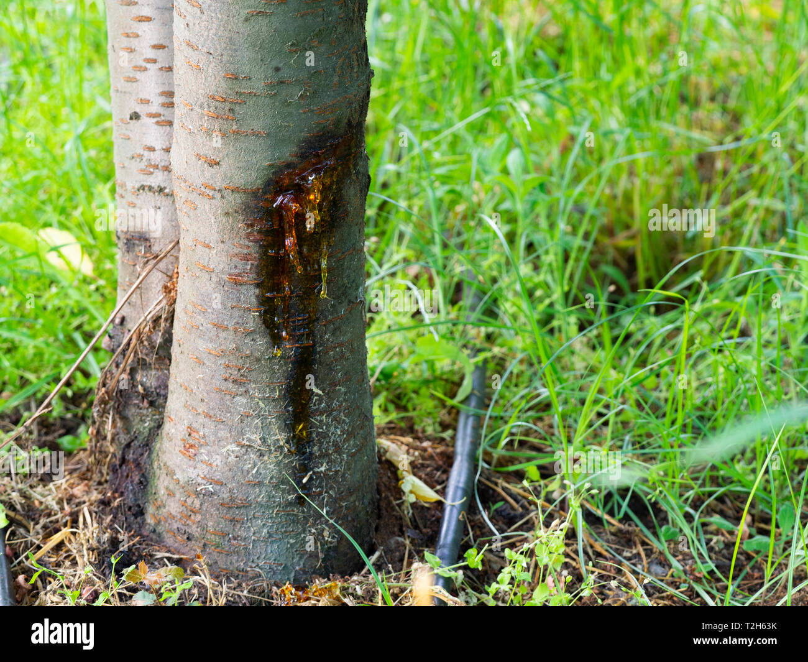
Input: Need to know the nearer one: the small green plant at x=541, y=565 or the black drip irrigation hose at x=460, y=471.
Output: The nearer one is the small green plant.
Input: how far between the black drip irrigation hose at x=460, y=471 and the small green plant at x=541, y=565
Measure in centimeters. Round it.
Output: They're about 12cm apart.
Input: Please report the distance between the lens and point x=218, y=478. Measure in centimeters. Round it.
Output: Close to 64cm.
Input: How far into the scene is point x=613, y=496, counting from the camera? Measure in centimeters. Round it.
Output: Looks like 76cm.
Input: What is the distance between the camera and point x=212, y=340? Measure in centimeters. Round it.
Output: Around 62cm.
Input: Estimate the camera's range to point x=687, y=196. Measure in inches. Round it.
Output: Its depth is about 41in.
